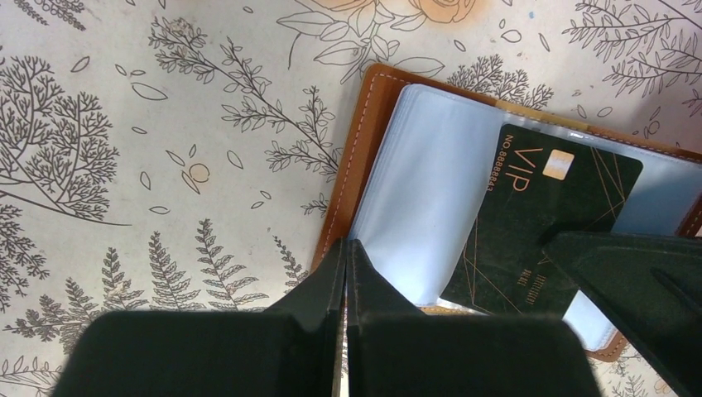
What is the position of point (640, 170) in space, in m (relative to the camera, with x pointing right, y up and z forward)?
(0.114, 0.013, 0.139)

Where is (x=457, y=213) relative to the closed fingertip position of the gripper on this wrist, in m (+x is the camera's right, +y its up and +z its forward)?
(0.048, 0.014, 0.007)

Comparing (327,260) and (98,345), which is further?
(327,260)

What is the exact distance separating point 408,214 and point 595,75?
0.10m

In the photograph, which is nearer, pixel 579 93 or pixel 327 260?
pixel 327 260

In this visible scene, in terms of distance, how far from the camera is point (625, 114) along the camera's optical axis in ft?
0.53

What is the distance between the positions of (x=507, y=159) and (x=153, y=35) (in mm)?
139

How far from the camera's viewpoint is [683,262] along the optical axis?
12.3cm

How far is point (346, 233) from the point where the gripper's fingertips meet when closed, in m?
0.006

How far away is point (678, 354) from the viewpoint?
12.3 cm

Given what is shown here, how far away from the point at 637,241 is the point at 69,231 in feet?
0.69

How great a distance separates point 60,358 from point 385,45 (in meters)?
0.18

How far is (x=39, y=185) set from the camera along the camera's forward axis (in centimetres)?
12.4

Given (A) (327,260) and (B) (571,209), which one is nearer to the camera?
(A) (327,260)

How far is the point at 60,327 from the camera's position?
0.14 meters

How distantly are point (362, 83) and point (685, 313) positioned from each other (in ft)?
0.46

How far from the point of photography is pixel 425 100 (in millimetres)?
134

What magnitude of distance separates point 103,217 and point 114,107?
42 millimetres

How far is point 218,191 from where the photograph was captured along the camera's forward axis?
13.7cm

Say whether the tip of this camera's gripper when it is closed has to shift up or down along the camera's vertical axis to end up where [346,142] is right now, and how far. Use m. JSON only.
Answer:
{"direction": "up", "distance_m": 0.042}

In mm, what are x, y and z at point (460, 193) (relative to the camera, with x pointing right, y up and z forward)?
(46, 4, 153)

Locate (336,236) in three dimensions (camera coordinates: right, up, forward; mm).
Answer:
(-7, -14, 150)

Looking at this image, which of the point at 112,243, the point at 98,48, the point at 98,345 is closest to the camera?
the point at 98,345

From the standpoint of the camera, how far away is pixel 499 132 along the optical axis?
0.15 meters

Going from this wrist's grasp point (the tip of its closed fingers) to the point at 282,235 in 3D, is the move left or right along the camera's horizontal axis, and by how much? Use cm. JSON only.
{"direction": "left", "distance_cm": 2.7}

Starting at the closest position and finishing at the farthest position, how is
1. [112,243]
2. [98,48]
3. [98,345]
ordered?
[98,345], [98,48], [112,243]

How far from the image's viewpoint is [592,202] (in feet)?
0.47
